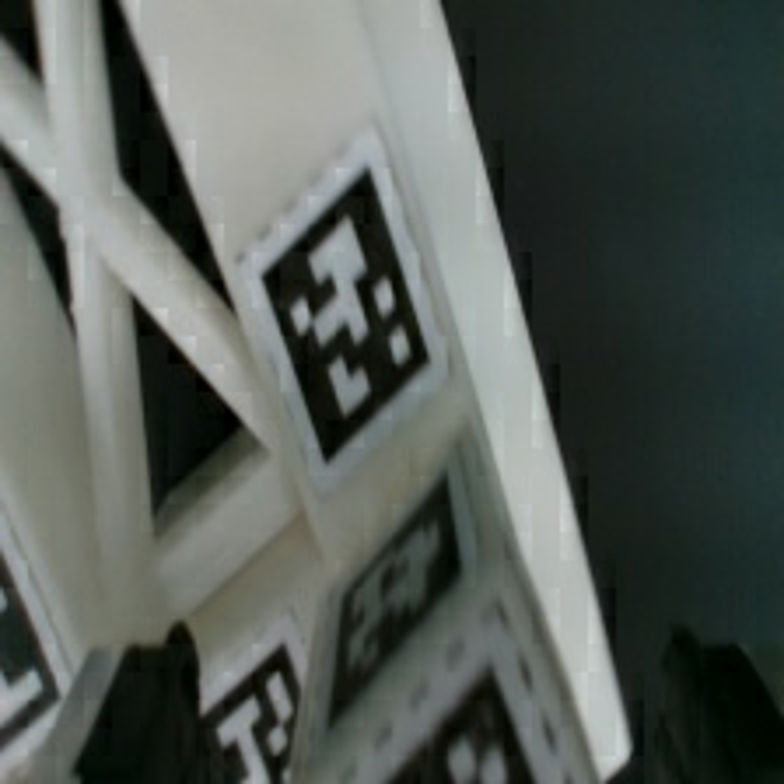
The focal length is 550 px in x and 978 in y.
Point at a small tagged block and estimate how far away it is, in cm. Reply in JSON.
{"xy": [435, 659], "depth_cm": 6.1}
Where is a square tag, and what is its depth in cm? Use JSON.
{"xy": [337, 292], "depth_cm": 8.7}
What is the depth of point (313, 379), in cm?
8.9
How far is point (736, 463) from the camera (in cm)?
20.3
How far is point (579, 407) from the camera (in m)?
0.196
